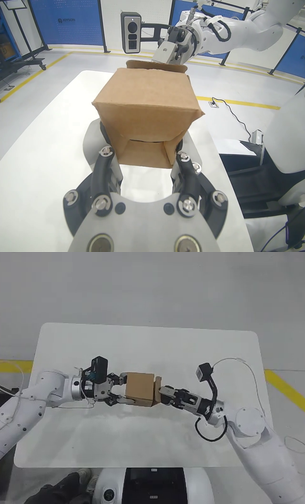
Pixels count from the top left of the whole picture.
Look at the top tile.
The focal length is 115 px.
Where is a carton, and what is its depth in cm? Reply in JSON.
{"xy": [145, 94], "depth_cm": 8.5}
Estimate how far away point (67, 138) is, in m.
0.323
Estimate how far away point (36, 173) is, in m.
0.249
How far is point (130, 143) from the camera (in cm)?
11.7
